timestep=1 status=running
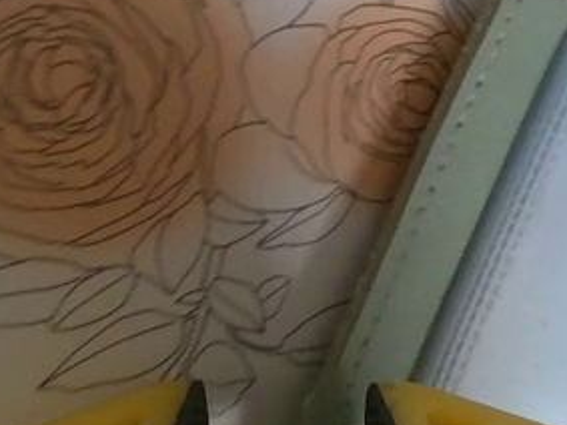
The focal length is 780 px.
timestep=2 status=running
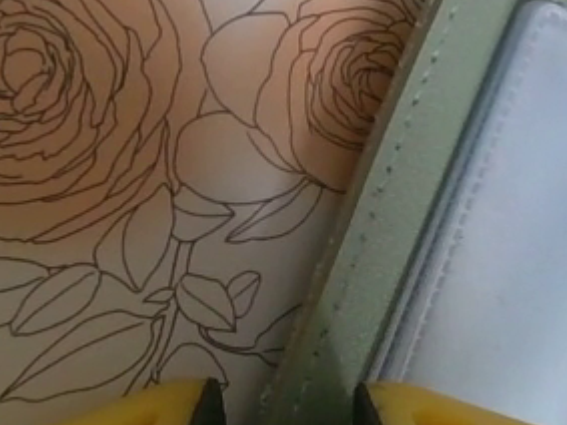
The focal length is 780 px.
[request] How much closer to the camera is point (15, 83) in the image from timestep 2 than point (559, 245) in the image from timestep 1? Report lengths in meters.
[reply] 0.022
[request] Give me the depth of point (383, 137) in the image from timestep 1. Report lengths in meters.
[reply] 0.102
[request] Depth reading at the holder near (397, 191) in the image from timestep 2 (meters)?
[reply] 0.096
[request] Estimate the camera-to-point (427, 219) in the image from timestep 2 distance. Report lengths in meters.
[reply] 0.098
